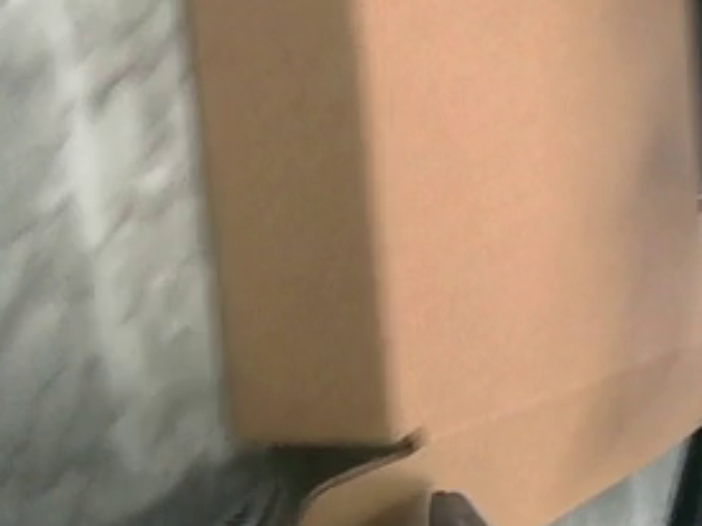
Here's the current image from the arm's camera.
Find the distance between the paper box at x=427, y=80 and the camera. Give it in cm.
I'd say 15.2 cm.
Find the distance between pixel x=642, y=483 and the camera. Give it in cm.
I'd say 34.2 cm.
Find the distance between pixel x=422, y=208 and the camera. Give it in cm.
I'd say 14.7 cm.
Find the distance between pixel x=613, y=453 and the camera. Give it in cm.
I'd say 21.5 cm.
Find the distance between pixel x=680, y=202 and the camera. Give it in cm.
I'd say 27.2 cm.
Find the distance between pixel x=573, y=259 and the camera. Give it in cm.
I'd say 19.8 cm.
